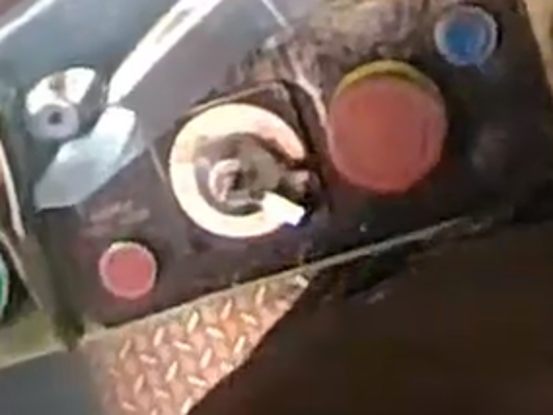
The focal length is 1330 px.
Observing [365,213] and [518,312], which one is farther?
[365,213]

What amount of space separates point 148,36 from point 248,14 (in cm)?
4.9

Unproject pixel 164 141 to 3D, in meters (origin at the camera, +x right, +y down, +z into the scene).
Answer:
(-0.055, -0.033, 0.659)

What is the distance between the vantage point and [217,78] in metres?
0.652

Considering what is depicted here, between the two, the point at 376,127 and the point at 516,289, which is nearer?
the point at 516,289

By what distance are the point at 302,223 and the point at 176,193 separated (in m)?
0.064

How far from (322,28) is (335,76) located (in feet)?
0.082

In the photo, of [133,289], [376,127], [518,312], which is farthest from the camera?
[133,289]

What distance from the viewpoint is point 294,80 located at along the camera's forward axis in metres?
0.650

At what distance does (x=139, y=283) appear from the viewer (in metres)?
0.686

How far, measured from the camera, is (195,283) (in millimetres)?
698

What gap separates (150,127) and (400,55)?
0.127 metres

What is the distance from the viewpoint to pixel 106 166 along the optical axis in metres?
0.660

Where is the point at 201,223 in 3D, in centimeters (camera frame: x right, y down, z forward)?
(-3.7, 0.8, 66.4)

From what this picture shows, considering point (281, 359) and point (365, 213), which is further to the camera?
point (365, 213)

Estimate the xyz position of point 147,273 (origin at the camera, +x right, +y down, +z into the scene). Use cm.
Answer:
(-6.6, 3.4, 68.6)

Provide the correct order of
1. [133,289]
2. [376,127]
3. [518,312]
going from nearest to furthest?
[518,312]
[376,127]
[133,289]

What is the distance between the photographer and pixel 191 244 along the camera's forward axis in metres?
0.683

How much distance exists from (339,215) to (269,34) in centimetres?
9.7

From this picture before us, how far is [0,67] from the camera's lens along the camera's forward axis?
614 millimetres

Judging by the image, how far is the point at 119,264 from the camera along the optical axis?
68.3cm

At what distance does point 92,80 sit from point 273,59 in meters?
0.087

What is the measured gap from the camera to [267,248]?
674mm
